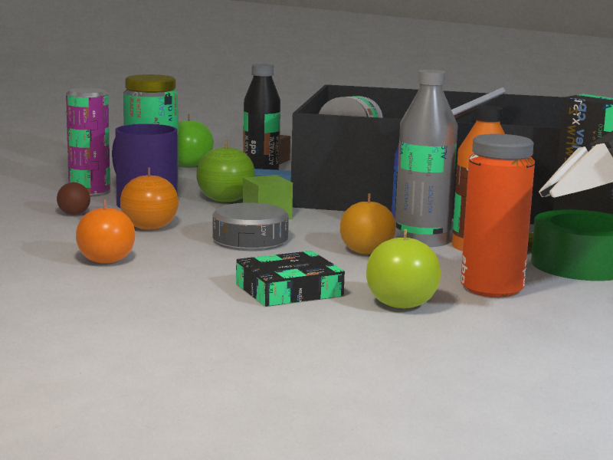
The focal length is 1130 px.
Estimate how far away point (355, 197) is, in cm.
141.2
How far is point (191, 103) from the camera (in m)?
2.19
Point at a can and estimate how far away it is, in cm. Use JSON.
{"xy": [250, 226], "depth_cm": 122.8}
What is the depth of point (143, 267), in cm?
117.0
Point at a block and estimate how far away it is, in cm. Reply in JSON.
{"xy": [269, 192], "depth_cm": 135.1}
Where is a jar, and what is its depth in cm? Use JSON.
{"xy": [497, 215], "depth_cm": 108.2}
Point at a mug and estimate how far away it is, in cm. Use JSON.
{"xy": [144, 154], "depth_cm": 136.8}
